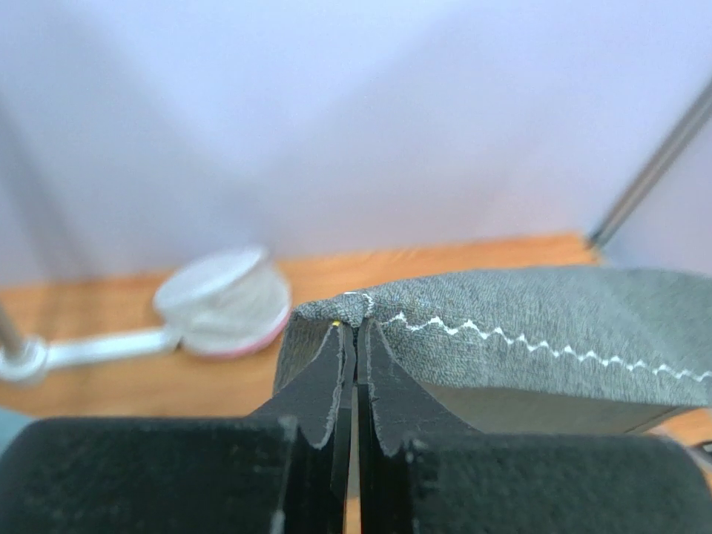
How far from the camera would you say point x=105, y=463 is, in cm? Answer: 3.1 cm
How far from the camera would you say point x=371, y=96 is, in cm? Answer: 60.9 cm
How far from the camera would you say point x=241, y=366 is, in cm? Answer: 67.5 cm
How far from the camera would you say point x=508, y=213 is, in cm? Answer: 88.2 cm
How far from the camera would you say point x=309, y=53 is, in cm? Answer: 54.3 cm
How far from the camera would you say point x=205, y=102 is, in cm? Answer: 55.4 cm
